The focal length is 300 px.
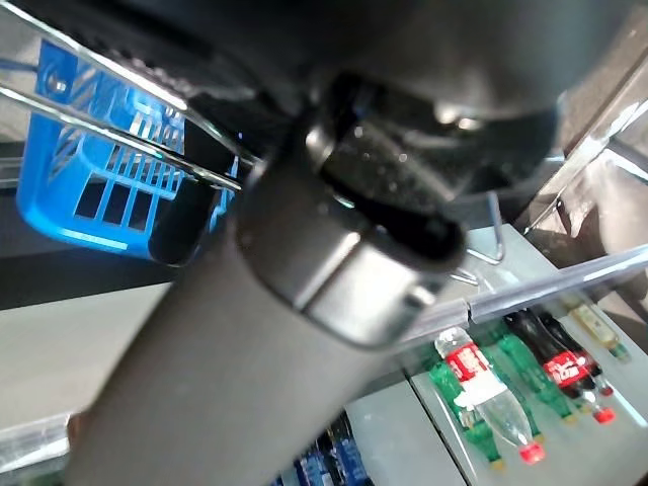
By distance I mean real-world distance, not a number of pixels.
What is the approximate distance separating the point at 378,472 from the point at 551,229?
1.25 metres

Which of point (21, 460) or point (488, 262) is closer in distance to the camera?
point (21, 460)

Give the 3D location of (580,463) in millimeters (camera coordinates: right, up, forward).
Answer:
(556, -444, 642)

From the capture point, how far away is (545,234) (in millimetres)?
1329

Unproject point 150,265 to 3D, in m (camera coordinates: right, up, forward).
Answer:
(-0.381, -0.018, 0.673)

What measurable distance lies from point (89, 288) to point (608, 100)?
1523 millimetres

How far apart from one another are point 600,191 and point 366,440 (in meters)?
1.25

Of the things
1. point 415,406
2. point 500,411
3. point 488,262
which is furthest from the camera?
point 488,262

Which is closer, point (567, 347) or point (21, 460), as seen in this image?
point (21, 460)

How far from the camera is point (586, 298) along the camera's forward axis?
83.1 cm

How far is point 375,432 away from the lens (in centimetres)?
63.2

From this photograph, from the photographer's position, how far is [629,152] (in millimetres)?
1036

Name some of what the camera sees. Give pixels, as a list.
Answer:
- basket (91, 192)

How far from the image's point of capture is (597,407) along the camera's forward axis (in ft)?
1.70

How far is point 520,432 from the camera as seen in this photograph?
45.8cm

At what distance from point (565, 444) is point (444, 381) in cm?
29.3

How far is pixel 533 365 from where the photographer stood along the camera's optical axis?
2.395ft

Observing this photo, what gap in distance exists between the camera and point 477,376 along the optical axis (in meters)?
0.49
